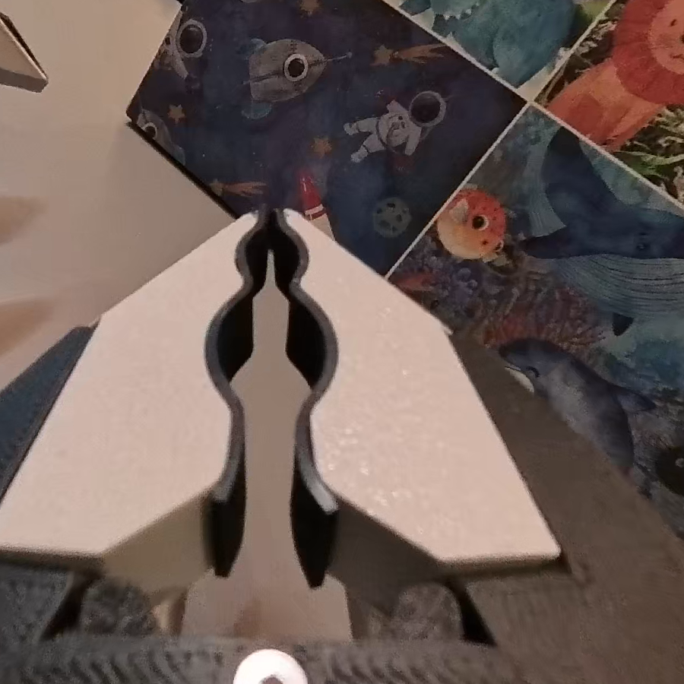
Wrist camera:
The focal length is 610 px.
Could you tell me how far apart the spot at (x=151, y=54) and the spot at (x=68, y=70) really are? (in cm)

Around 6.4 centimetres.

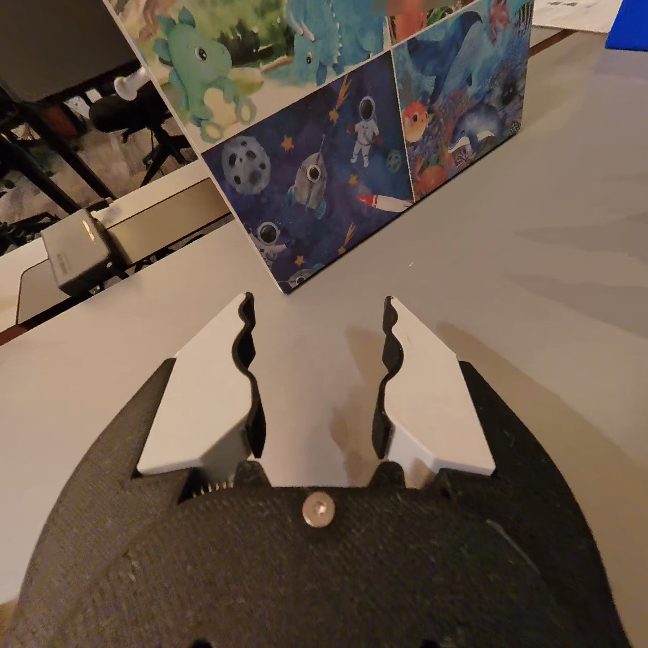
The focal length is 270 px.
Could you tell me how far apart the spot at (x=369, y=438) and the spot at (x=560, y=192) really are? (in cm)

Around 25.8 centimetres.

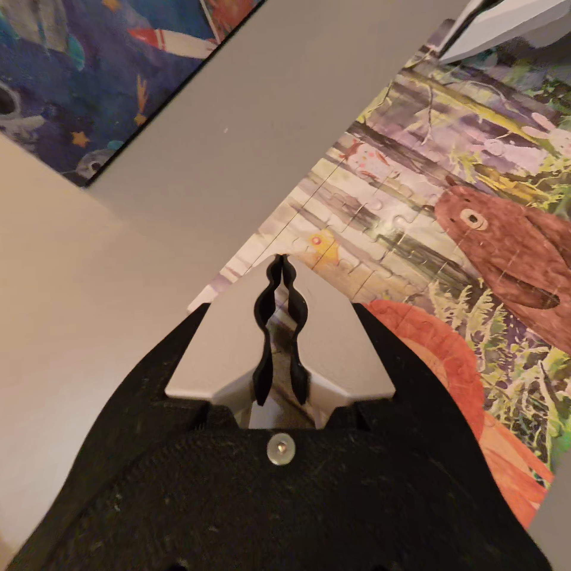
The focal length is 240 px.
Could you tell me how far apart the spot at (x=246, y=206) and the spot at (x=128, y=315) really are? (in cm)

Around 10.2 centimetres.

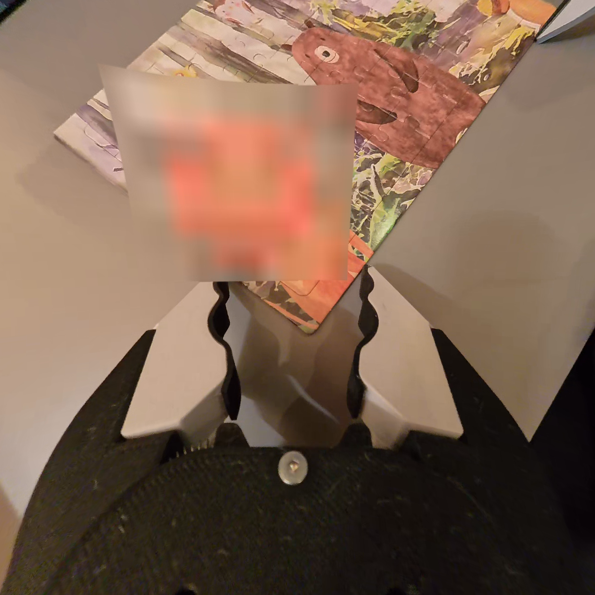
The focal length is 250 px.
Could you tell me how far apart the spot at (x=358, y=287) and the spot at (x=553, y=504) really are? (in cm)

Around 11.0 centimetres.

